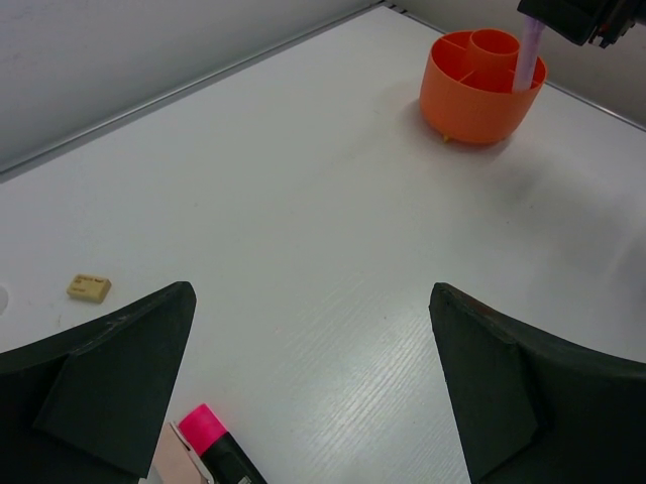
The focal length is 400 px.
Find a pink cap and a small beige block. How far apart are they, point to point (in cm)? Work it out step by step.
Pink cap: pixel (200, 428), depth ≈ 31.2 cm
Small beige block: pixel (88, 287), depth ≈ 37.8 cm
Gap in the image plane ≈ 16.7 cm
Depth gap = 37.8 − 31.2 = 6.6 cm
Distance = √(gap in the image plane² + depth gap²) = √(16.7² + 6.6²) = 18.0 cm
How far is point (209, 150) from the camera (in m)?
0.510
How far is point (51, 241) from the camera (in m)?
0.420
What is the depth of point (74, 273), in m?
0.398
